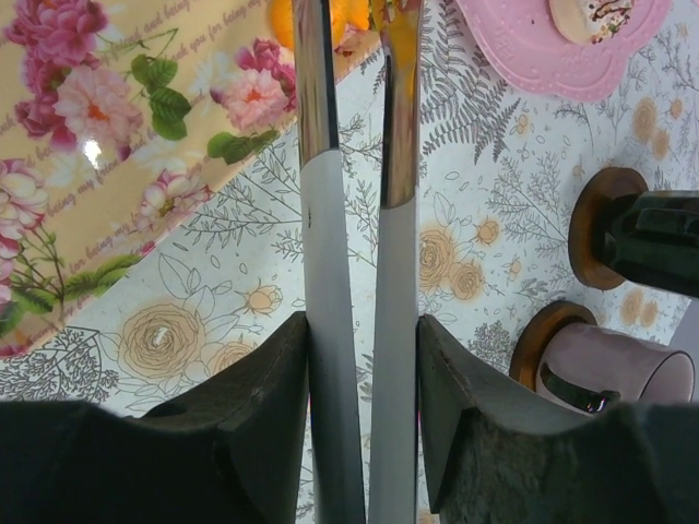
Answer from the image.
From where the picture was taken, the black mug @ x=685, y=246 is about 0.317 m away.
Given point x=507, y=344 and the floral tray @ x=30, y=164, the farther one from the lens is point x=507, y=344.
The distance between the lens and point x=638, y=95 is 0.403 m.
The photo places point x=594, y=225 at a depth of 0.388 m.
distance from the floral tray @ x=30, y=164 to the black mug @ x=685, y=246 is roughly 0.384 m
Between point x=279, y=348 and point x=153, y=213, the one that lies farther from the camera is point x=153, y=213.
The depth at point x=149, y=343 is 0.235 m.
